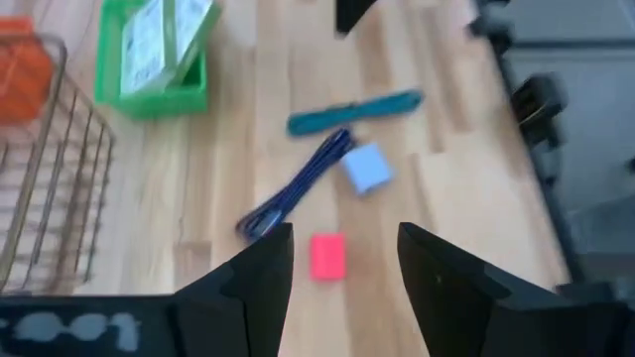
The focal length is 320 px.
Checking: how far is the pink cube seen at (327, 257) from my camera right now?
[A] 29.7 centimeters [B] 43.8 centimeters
A

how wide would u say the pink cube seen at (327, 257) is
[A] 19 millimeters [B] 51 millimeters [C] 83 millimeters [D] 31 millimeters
D

